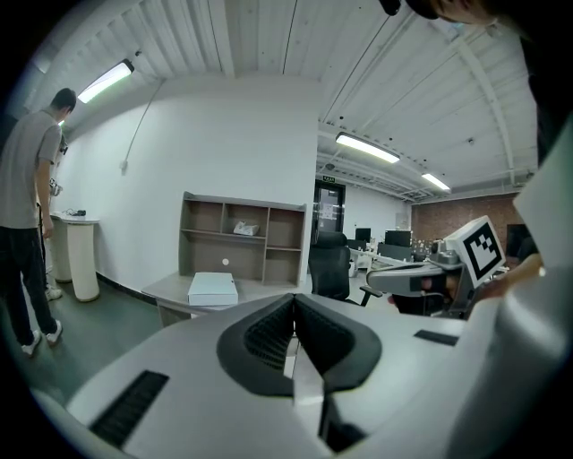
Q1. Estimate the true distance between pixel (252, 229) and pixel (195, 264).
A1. Looks like 56 centimetres.

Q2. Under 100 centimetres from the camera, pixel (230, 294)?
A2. Yes.

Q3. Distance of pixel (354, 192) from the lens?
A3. Close to 387 centimetres.

